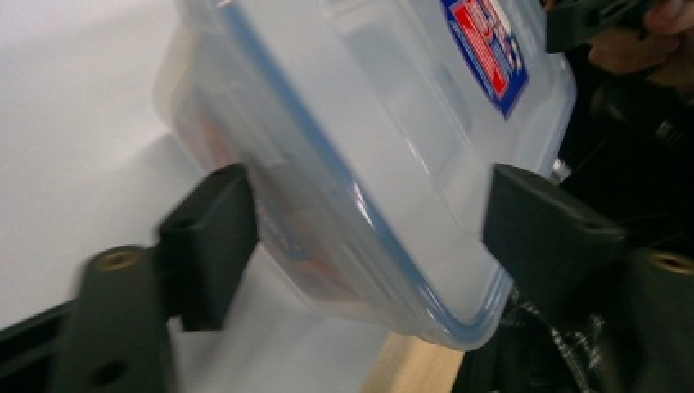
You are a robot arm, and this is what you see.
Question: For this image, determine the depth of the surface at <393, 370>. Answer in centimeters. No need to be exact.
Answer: It's roughly 17 centimeters from the lens.

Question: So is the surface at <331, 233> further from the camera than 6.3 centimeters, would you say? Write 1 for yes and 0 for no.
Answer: 1

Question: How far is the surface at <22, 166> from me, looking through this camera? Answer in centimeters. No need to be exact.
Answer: About 11 centimeters.

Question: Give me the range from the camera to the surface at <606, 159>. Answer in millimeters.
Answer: 378 millimeters or so.

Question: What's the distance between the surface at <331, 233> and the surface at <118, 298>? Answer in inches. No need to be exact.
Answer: Around 2 inches.

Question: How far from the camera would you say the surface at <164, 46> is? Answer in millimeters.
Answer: Roughly 156 millimeters from the viewpoint.

